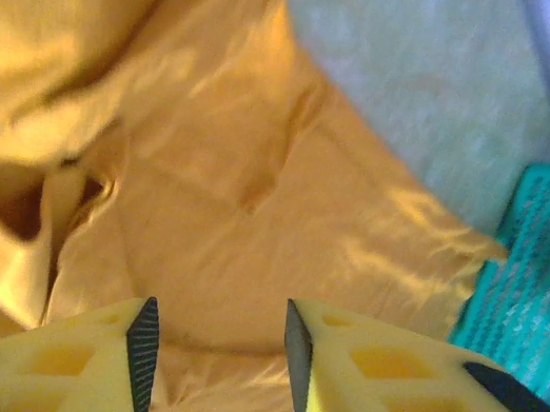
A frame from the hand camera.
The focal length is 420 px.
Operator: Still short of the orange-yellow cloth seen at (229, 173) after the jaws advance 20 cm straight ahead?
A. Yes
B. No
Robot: B. No
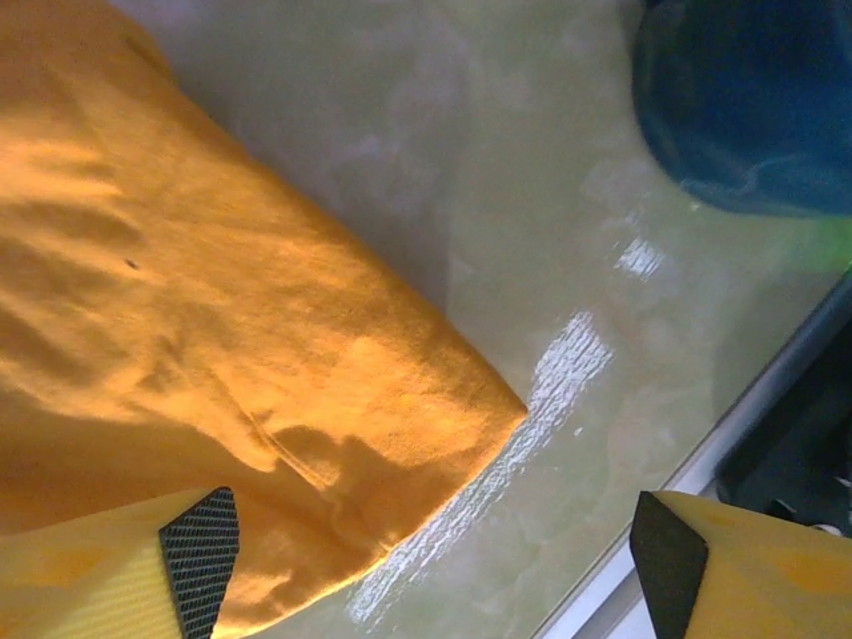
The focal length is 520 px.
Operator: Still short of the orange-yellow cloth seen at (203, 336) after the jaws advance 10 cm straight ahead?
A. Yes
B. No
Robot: B. No
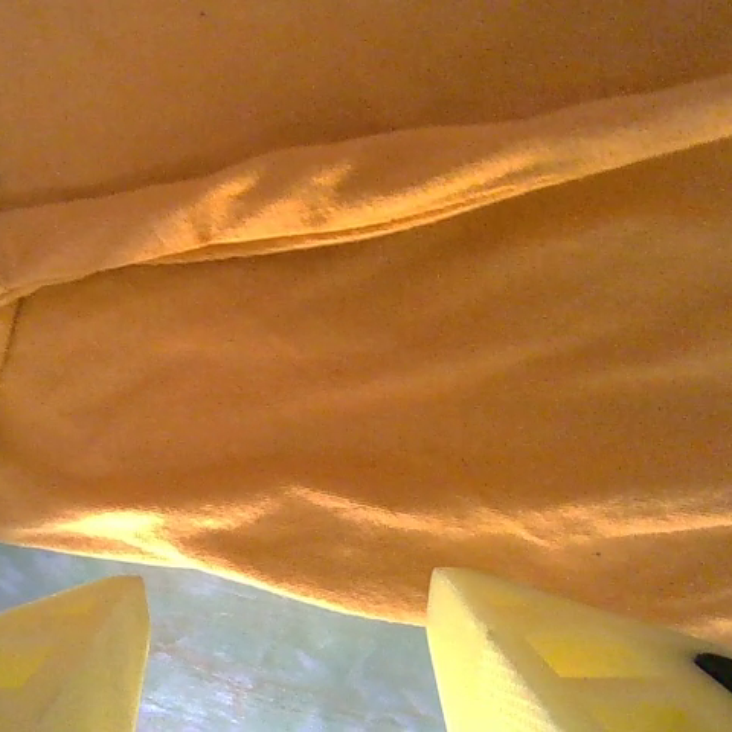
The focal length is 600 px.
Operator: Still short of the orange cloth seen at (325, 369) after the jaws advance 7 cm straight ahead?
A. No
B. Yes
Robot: A. No
